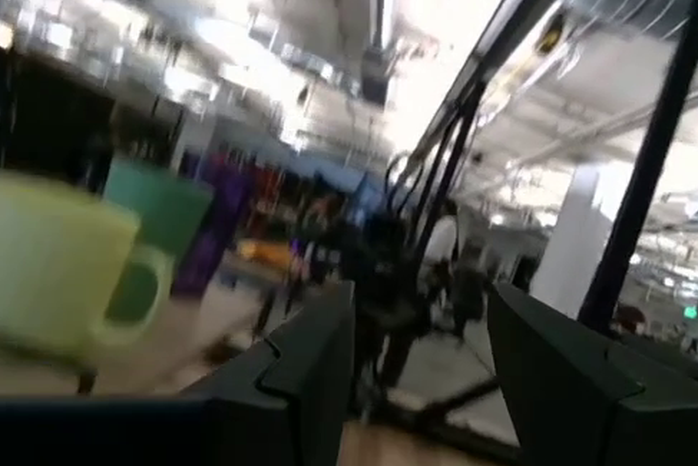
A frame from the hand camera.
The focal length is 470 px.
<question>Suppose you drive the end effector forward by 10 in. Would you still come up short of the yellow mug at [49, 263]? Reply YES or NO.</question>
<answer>NO</answer>
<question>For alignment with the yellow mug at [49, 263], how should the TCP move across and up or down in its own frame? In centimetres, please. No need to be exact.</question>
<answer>left 20 cm, down 5 cm</answer>
